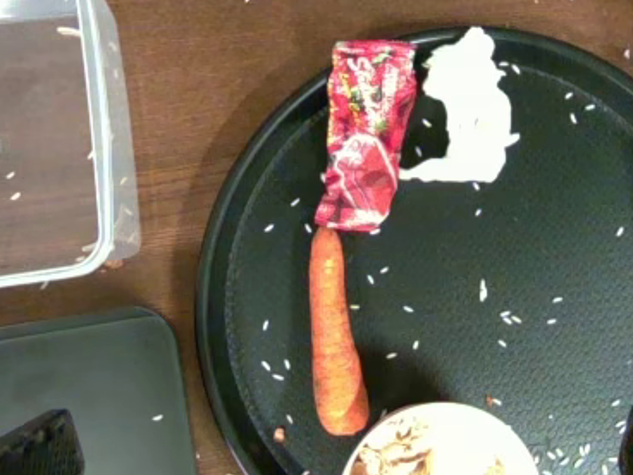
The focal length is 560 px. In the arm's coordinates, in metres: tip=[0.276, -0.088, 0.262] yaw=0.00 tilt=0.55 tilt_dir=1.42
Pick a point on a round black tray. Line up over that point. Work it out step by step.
Round black tray: at (601, 231)
Going straight down, the gripper lands at: (316, 328)
Offset right in the image ≈ 0.195 m
Offset up in the image ≈ 0.065 m
Image right, in the arm's axes = (cos(yaw), sin(yaw)) = (cos(0.00), sin(0.00)) = (1.000, 0.000)
Image up, in the arm's axes = (-sin(yaw), cos(yaw)) = (0.000, 1.000)
Move = offset right × image right + offset up × image up = 0.195 × (1.000, 0.000) + 0.065 × (0.000, 1.000) = (0.195, 0.065) m
New position = tip + move = (0.276, -0.088) + (0.195, 0.065) = (0.471, -0.023) m
Length of the move = √(0.195² + 0.065²) = 0.206 m
Lined up before the move (within 0.02 m)? 0.206 ≥ 0.02, so no
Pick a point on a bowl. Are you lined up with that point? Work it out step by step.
Bowl: at (467, 429)
Going straight down, the gripper lands at: (316, 328)
Offset right in the image ≈ 0.094 m
Offset up in the image ≈ -0.062 m
Image right, in the arm's axes = (cos(yaw), sin(yaw)) = (cos(0.00), sin(0.00)) = (1.000, 0.000)
Image up, in the arm's axes = (-sin(yaw), cos(yaw)) = (0.000, 1.000)
Move = offset right × image right + offset up × image up = 0.094 × (1.000, 0.000) + (-0.062) × (0.000, 1.000) = (0.094, -0.062) m
New position = tip + move = (0.276, -0.088) + (0.094, -0.062) = (0.370, -0.150) m
Length of the move = √(0.094² + (-0.062)²) = 0.113 m
Lined up (within 0.02 m)? 0.113 ≥ 0.02, so no
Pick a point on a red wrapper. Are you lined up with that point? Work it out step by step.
Red wrapper: at (372, 83)
Going straight down, the gripper lands at: (316, 328)
Offset right in the image ≈ 0.032 m
Offset up in the image ≈ 0.152 m
Image right, in the arm's axes = (cos(yaw), sin(yaw)) = (cos(0.00), sin(0.00)) = (1.000, 0.000)
Image up, in the arm's axes = (-sin(yaw), cos(yaw)) = (0.000, 1.000)
Move = offset right × image right + offset up × image up = 0.032 × (1.000, 0.000) + 0.152 × (0.000, 1.000) = (0.032, 0.152) m
New position = tip + move = (0.276, -0.088) + (0.032, 0.152) = (0.308, 0.064) m
Length of the move = √(0.032² + 0.152²) = 0.155 m
Lined up (within 0.02 m)? 0.155 ≥ 0.02, so no
